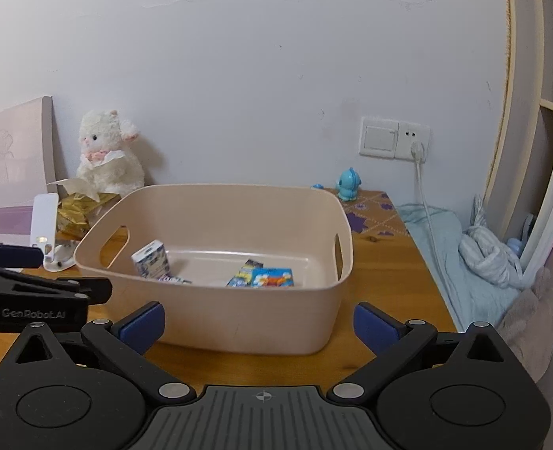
**Question:** What is the distance between the camera and the spot at (119, 207)?
(a) 36.4 cm
(b) 140.2 cm
(c) 71.4 cm
**Answer:** (a)

**Question:** closer one? the spot at (266, 344) / the spot at (327, 196)
(a) the spot at (266, 344)
(b) the spot at (327, 196)
**Answer:** (a)

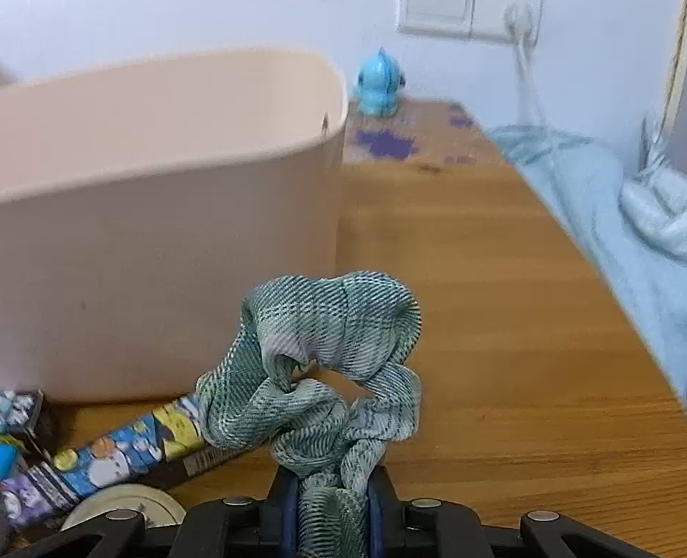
**Question:** What is the distance between the camera and the spot at (489, 111)?
(a) 40.4 cm
(b) 63.6 cm
**Answer:** (b)

**Question:** closer one? the spot at (365, 499) / the spot at (529, 494)
(a) the spot at (529, 494)
(b) the spot at (365, 499)
**Answer:** (b)

